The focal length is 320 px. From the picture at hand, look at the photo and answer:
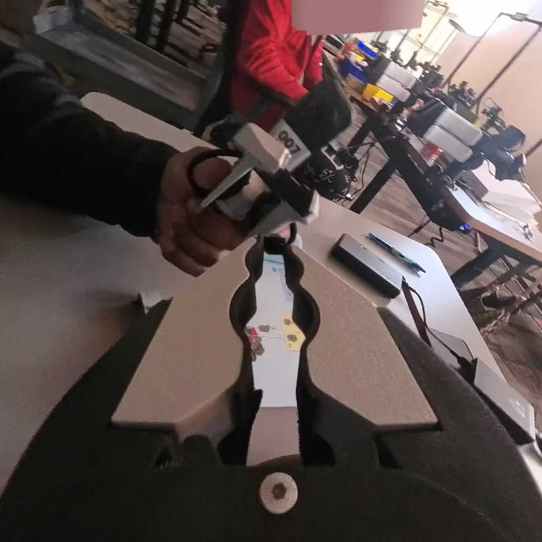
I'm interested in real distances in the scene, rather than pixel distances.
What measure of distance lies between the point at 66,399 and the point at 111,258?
0.284 metres

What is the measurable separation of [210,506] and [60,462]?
30 millimetres

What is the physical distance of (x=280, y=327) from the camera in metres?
0.367

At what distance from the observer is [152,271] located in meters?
0.337

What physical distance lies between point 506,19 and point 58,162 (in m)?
5.406

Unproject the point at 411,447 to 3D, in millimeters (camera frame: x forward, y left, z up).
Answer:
(60, -27, -34)

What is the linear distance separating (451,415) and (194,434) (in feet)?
0.174

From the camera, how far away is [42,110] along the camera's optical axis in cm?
27.8

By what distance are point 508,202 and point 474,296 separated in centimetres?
48.9

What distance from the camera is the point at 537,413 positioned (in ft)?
6.720

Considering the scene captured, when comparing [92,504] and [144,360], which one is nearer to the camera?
[92,504]

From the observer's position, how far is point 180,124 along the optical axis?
1787 millimetres

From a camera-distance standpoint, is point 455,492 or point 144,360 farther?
point 144,360

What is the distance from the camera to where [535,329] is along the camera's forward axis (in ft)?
9.795

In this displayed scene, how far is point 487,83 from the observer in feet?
13.053

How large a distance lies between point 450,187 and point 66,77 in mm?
2063

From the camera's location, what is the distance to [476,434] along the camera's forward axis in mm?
62

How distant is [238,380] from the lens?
0.073 meters

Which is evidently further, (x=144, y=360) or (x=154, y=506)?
(x=144, y=360)

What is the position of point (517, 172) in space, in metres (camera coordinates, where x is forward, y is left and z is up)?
(1.185, -0.932, 0.373)

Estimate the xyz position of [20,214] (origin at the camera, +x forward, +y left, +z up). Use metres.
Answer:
(0.311, 0.238, 0.054)
